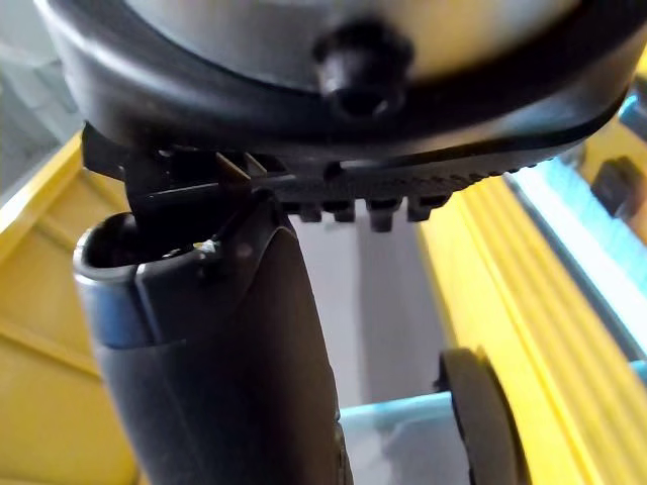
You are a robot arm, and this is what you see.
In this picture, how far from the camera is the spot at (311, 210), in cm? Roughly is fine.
Close to 10 cm.
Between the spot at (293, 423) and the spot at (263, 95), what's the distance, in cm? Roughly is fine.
Just about 7 cm.
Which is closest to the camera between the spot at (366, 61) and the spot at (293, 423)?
The spot at (366, 61) is nearer the lens.
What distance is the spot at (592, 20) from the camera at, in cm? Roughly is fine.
Approximately 5 cm.
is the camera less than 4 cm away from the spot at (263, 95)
No
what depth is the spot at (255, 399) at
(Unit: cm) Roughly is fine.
Looks like 7 cm.
